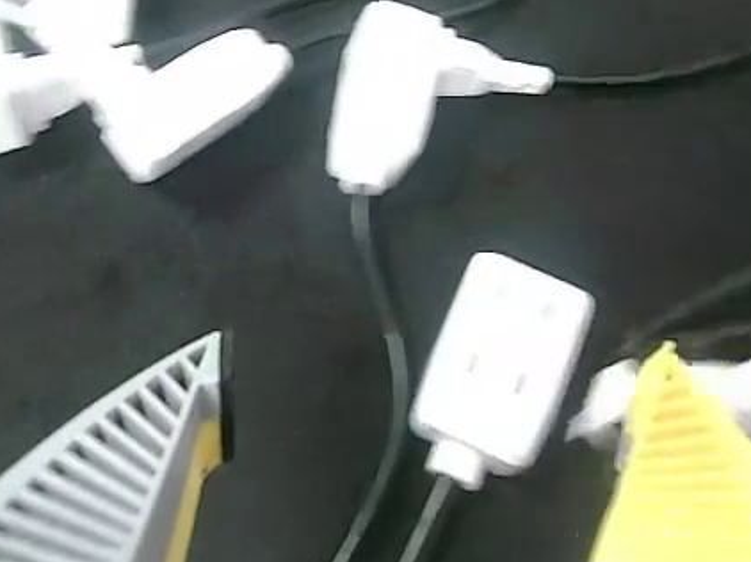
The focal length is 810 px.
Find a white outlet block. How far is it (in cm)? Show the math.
Location: (509, 358)
Endpoints: (456, 476), (539, 270)
Size in pixels = √((539 − 456)² + (476 − 270)²) = 222 px
Real size ≈ 5.6 cm
Distance from the camera = focal length × real size ÷ size in pixels = 810 × 5.6 ÷ 222 = 20.4 cm
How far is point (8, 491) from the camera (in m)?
0.09
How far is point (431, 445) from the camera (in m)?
0.21
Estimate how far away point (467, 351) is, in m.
0.20
